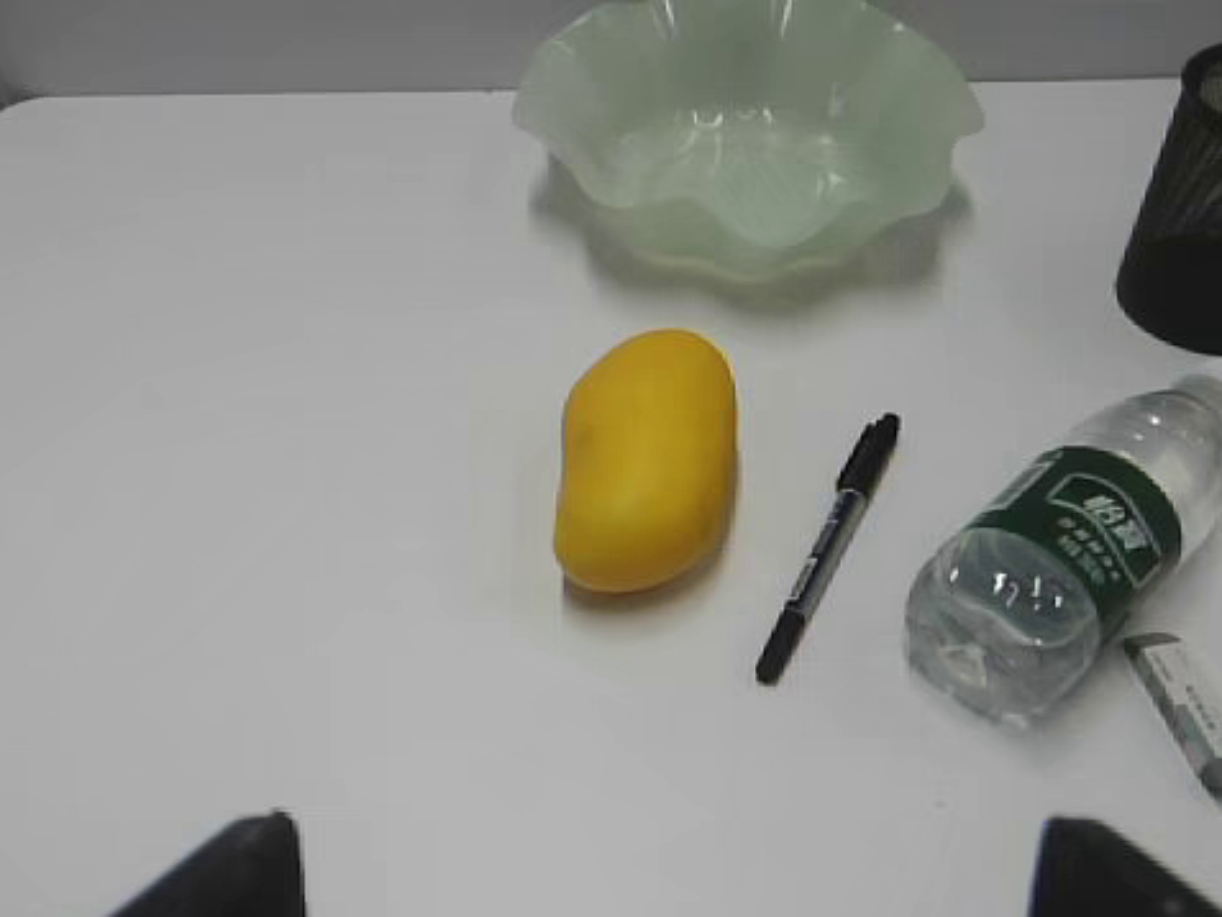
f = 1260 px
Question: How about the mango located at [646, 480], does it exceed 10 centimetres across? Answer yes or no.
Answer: No

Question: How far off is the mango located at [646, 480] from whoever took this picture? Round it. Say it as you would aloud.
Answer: Forty-two centimetres

